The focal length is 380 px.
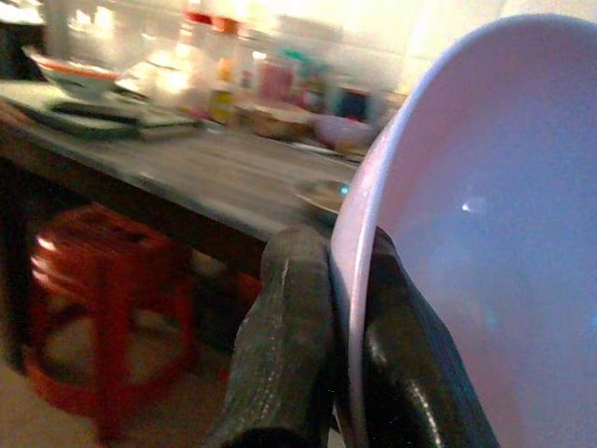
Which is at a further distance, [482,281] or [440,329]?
[482,281]

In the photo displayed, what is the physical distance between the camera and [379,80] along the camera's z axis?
952 millimetres

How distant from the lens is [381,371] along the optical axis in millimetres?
57

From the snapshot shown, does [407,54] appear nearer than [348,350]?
No

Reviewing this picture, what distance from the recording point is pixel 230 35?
80.7 centimetres

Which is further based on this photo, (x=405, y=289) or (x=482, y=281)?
(x=482, y=281)

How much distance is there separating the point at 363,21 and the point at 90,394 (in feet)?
3.477

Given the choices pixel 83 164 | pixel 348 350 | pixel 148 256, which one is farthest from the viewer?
pixel 148 256

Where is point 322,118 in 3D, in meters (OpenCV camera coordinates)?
(0.052, -0.224, 0.840)

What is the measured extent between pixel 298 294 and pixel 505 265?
0.106 meters

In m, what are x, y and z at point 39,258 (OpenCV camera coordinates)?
(-0.524, 0.079, 0.759)

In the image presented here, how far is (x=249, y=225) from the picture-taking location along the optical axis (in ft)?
1.356

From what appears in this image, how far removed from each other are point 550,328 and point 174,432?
94.5cm

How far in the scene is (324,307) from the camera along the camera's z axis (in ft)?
0.204

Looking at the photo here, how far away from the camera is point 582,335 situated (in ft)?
0.447

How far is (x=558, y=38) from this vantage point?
93mm

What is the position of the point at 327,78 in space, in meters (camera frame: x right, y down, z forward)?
(0.072, -0.351, 0.944)

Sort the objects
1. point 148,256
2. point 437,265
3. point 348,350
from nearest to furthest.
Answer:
point 348,350, point 437,265, point 148,256

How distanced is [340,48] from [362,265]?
1.008 m

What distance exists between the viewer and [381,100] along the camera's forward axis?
891 mm

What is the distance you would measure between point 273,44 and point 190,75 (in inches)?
13.06

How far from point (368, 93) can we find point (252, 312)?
911 mm

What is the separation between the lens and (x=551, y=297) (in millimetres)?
140
